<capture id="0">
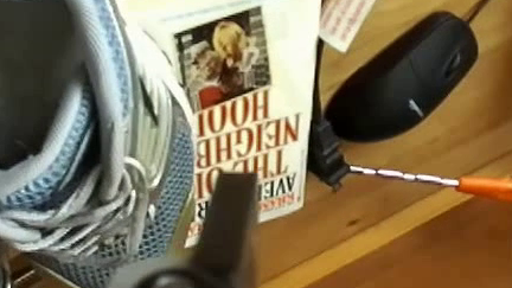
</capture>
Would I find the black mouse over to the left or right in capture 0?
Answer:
Right
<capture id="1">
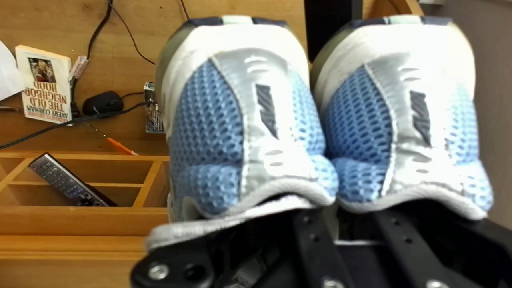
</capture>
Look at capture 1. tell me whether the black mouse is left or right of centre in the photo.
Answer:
Left
